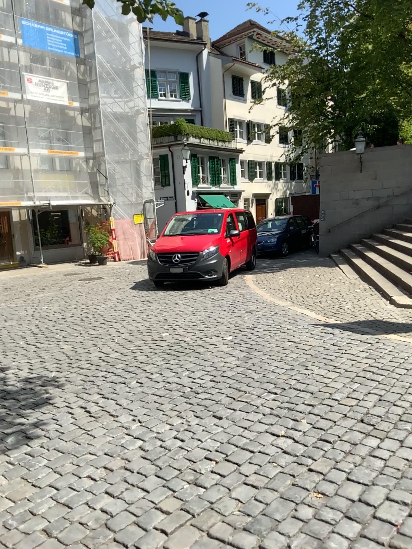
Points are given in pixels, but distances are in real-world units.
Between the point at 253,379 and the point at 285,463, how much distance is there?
142cm

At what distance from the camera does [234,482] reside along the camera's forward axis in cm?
260

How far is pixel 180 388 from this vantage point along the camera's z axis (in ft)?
13.4

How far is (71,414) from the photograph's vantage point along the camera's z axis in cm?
368

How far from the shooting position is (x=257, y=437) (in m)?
3.14

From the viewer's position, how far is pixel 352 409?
3.51 metres

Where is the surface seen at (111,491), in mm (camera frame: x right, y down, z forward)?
(-546, 1251, 2588)

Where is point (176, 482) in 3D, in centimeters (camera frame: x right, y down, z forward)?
(-18, 122, 263)

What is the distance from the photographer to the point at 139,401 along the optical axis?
12.7ft

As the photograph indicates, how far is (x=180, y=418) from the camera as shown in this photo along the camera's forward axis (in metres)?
3.50

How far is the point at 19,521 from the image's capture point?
93.0 inches

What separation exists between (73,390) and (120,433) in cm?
100

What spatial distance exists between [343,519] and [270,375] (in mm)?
2057

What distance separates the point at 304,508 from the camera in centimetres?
233

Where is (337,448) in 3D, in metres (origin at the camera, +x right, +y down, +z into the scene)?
(0.85, 1.15, 2.95)
